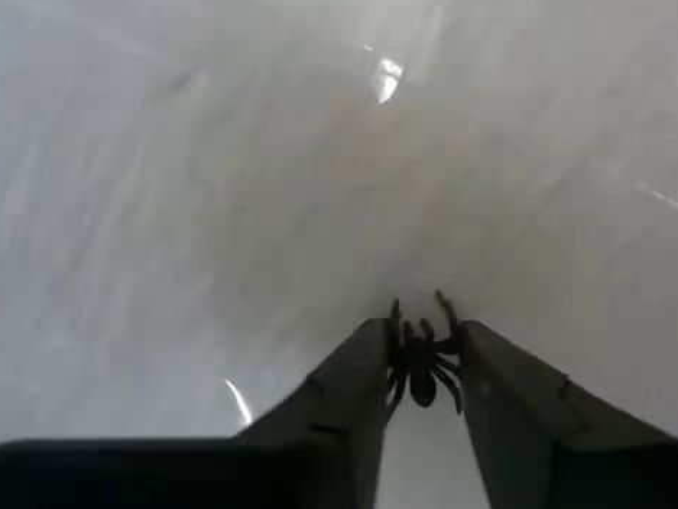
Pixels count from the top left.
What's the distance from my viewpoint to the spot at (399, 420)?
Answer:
It's 4 in away.
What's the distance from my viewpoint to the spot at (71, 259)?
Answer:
It's 4 in away.
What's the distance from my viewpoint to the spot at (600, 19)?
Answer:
It's 3 in away.
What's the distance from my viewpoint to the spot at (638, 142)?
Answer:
It's 4 in away.
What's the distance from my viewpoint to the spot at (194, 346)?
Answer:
It's 4 in away.
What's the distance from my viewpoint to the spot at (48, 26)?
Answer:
It's 3 in away.
